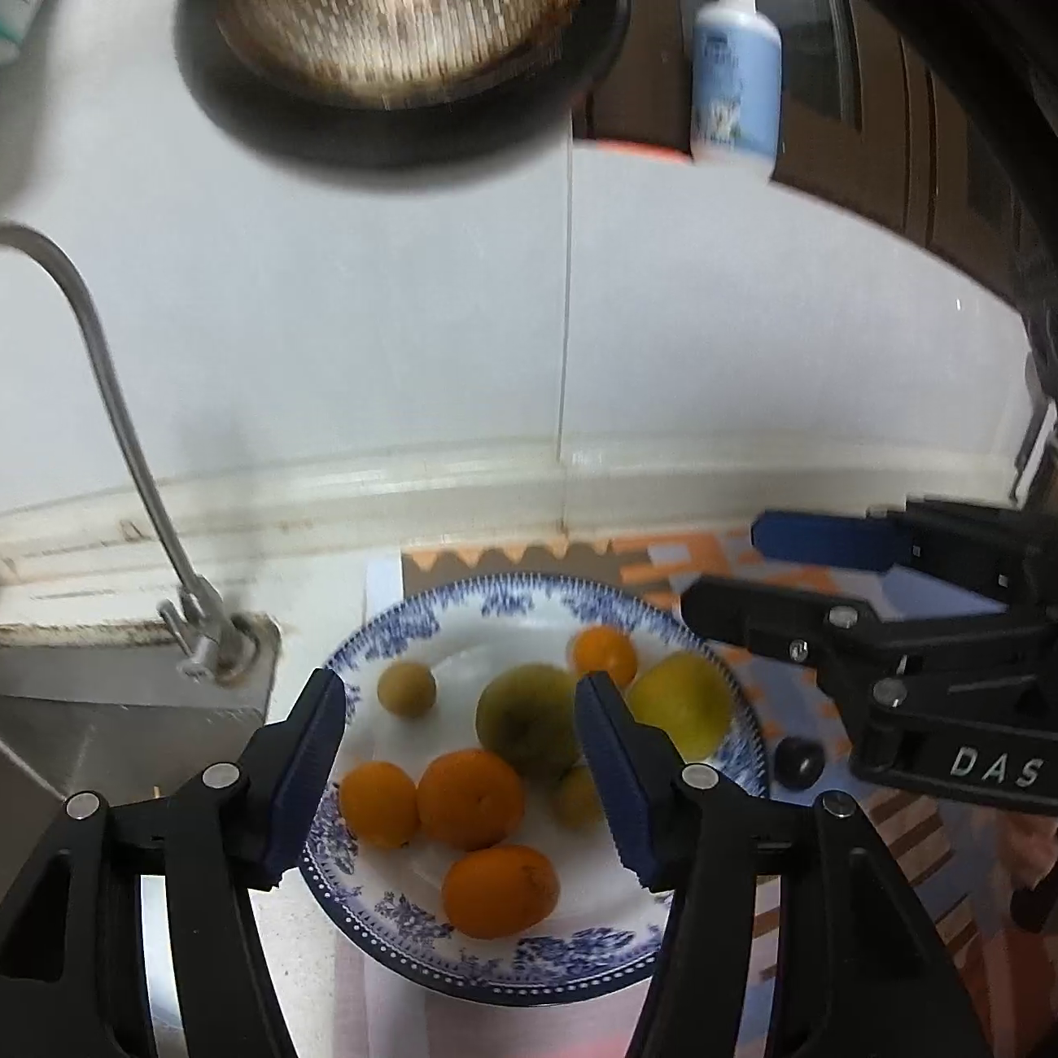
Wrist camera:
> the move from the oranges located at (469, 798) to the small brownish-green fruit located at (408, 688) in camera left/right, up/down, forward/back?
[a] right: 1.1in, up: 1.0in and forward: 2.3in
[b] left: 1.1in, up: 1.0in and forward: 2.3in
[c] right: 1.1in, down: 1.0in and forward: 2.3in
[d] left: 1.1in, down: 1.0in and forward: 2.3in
[b] left: 1.1in, up: 1.0in and forward: 2.3in
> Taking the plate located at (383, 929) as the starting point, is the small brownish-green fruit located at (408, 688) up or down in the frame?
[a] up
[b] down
[a] up
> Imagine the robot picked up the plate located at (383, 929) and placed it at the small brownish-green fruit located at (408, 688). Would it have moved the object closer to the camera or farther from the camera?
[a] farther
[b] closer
[a] farther
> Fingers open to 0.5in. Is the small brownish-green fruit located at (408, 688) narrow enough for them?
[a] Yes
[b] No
[b] No
